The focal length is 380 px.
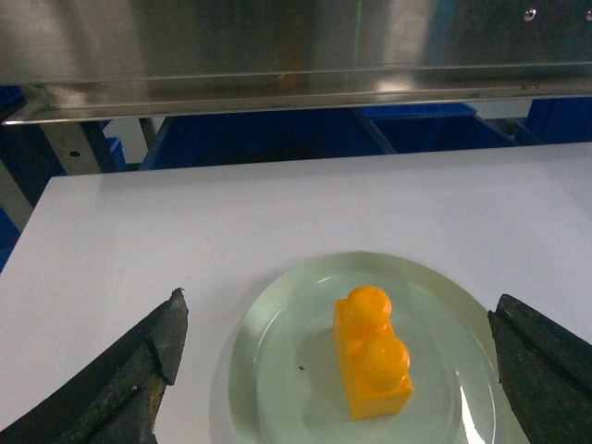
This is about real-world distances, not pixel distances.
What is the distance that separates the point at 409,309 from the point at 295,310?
8.3cm

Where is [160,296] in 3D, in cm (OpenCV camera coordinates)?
(-11.0, 5.0, 28.4)

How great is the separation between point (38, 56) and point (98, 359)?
0.294 meters

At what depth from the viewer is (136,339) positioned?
0.260 ft

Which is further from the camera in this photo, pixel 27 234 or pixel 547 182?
pixel 547 182

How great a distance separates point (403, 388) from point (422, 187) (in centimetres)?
24.3

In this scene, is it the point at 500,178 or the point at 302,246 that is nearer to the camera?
the point at 302,246

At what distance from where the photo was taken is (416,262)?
12.36 inches

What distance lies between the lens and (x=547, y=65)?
335 mm

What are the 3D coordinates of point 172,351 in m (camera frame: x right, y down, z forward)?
(-0.032, 0.029, 0.090)

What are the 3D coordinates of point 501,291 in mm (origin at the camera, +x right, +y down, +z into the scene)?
(157, 48, 295)

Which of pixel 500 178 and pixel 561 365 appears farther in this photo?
pixel 500 178

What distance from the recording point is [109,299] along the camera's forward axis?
28.2cm

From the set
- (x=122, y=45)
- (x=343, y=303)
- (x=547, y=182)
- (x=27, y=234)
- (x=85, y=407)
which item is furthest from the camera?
(x=547, y=182)

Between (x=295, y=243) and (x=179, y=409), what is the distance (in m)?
0.155

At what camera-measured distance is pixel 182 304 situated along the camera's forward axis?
0.322 feet

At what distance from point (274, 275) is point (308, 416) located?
0.112m

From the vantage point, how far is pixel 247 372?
0.233 m

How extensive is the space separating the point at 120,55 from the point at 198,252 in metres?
0.163

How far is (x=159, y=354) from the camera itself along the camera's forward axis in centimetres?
8.3

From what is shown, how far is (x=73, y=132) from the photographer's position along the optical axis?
0.455 metres

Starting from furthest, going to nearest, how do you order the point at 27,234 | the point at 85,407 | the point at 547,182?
the point at 547,182 → the point at 27,234 → the point at 85,407

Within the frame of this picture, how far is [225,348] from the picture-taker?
25.2 centimetres
